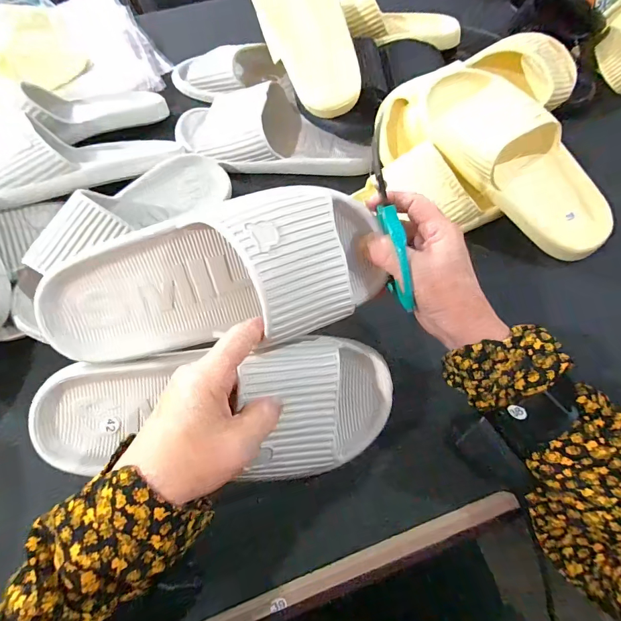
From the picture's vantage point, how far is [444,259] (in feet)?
0.96

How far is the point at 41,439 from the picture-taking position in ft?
0.93

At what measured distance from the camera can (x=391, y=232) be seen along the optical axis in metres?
0.29

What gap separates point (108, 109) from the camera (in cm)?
54.0

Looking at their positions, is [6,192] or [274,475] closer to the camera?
[274,475]

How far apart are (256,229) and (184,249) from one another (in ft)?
0.22

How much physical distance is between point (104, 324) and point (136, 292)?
34 millimetres

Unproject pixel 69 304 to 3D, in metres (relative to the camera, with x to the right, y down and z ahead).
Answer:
(-0.172, -0.004, 0.276)

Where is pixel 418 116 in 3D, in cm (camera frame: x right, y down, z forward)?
(12.7, -22.9, 45.7)

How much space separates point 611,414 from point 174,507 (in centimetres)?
29.9

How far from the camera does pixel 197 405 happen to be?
21.2 centimetres

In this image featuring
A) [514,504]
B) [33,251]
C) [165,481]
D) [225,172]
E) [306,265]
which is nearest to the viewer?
[165,481]

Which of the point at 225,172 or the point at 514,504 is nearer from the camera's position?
the point at 514,504

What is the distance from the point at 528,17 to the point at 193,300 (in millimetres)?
673

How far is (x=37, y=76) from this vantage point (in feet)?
1.88

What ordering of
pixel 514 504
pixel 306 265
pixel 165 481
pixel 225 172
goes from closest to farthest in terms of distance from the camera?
1. pixel 165 481
2. pixel 306 265
3. pixel 514 504
4. pixel 225 172

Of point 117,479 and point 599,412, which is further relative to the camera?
point 599,412

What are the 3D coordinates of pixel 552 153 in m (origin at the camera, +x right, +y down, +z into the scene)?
(0.271, -0.176, 0.434)

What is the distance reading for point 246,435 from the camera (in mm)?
222

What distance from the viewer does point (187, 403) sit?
211mm

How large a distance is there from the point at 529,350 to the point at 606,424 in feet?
0.25

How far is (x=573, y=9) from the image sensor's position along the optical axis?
0.54 metres

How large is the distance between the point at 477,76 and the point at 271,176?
266 mm
